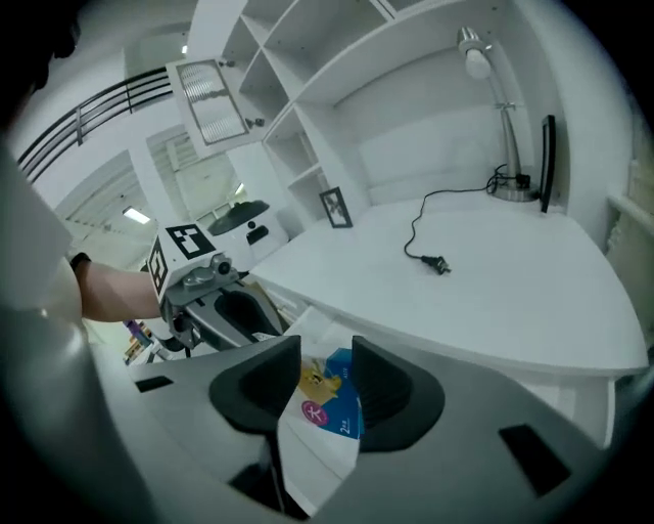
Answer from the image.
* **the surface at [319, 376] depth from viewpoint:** 4 inches
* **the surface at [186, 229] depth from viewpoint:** 6 inches
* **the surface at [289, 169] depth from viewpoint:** 27 inches
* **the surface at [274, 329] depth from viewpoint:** 7 inches
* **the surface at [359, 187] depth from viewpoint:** 25 inches
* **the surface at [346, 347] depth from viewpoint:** 12 inches
